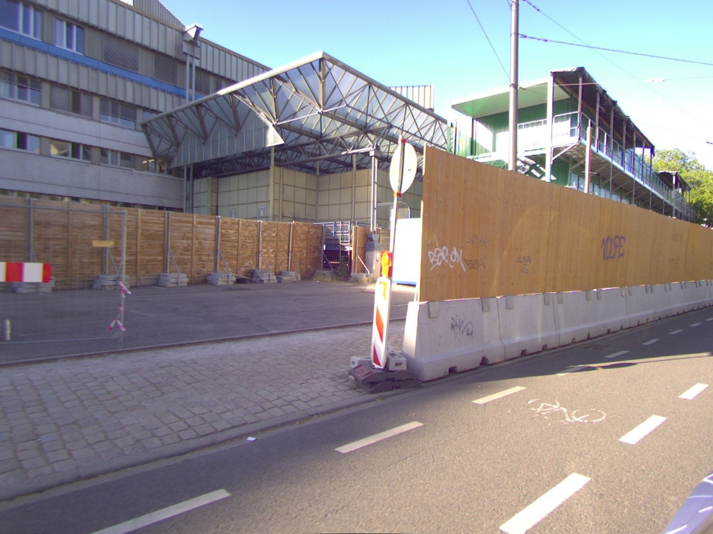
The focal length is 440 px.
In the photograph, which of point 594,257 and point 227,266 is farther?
point 227,266

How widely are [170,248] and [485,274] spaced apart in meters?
12.4

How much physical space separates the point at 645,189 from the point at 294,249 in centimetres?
2282

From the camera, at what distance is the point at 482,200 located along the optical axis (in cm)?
669

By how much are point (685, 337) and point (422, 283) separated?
737 cm

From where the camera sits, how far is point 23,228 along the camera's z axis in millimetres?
12368

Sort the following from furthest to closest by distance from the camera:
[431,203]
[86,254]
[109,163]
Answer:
[109,163] → [86,254] → [431,203]

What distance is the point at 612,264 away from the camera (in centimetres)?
1029

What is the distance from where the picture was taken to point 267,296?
13.0 meters

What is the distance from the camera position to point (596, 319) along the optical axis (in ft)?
31.6

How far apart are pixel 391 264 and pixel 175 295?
29.5 feet

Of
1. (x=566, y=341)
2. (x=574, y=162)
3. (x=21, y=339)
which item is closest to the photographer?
(x=21, y=339)

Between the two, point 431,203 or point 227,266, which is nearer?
point 431,203

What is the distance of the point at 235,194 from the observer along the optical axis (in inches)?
1097

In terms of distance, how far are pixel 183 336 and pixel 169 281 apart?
27.2 feet

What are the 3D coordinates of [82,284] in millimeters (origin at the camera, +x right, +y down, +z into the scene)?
(-8346, 505, 13599)

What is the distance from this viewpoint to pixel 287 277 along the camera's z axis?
18665 millimetres

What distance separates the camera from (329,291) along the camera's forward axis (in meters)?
15.5

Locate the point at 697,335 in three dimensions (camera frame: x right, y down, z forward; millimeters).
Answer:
(7558, 1466, 9711)

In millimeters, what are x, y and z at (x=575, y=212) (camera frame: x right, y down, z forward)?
(4415, -1069, 8831)

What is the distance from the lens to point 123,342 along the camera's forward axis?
6902mm

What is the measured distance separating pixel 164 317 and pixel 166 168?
936 inches
